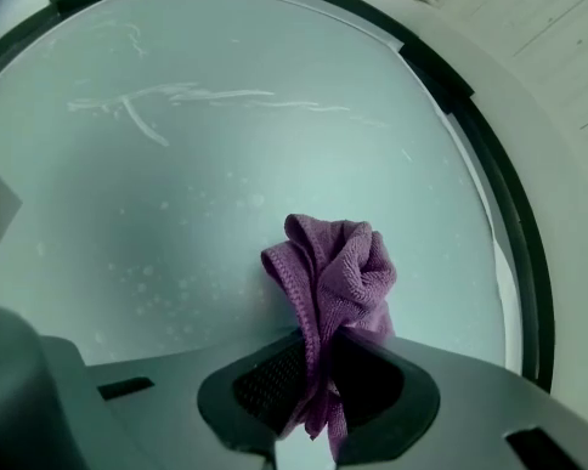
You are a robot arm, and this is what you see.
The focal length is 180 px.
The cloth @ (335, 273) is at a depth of 9.7 cm.
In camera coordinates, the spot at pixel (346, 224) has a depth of 10.9 cm.
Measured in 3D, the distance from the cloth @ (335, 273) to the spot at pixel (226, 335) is 7.4 cm.
